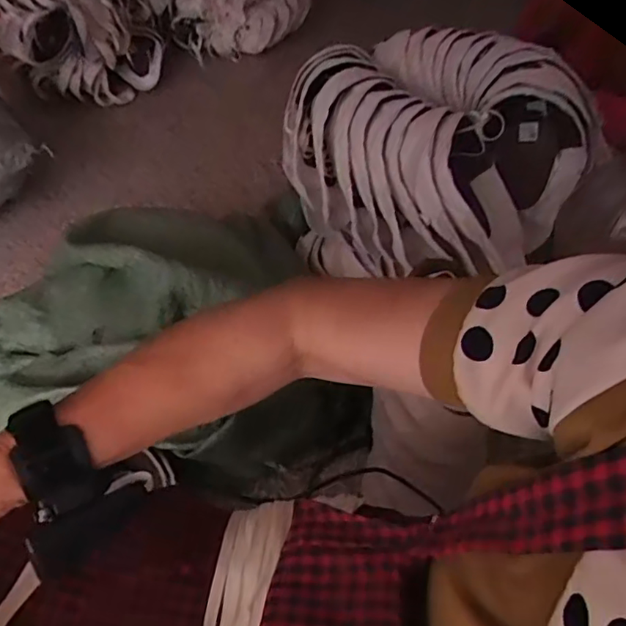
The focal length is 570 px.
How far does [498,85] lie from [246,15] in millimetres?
1093

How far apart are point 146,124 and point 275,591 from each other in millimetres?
1483

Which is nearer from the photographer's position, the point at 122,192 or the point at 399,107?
the point at 399,107

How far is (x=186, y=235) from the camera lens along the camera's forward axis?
0.944 meters

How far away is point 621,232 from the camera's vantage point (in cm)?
76.0

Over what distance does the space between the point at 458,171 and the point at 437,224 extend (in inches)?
4.62

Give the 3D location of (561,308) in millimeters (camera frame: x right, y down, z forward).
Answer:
(109, -2, 248)

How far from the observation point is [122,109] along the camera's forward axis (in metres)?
1.527

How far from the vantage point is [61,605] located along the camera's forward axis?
1.214 ft

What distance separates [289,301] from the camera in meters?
0.345

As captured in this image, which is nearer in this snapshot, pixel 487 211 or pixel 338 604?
pixel 338 604

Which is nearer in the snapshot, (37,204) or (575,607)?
(575,607)

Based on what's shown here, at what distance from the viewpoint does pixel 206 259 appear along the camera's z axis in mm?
967

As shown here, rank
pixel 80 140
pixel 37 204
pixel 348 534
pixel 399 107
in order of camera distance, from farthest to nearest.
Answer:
pixel 80 140, pixel 37 204, pixel 399 107, pixel 348 534

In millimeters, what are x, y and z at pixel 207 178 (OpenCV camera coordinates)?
(-240, -305, 1283)

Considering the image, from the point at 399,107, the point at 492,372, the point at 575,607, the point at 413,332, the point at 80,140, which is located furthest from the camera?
the point at 80,140

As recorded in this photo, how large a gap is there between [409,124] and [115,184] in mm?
875

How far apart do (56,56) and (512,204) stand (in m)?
1.266

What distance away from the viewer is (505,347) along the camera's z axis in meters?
0.266

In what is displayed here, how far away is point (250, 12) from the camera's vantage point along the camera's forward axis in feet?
5.408

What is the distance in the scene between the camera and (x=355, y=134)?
0.815 metres

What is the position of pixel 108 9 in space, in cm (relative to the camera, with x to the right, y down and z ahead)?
(-52.4, -77.6, 144.7)

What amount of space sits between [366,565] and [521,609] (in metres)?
0.113
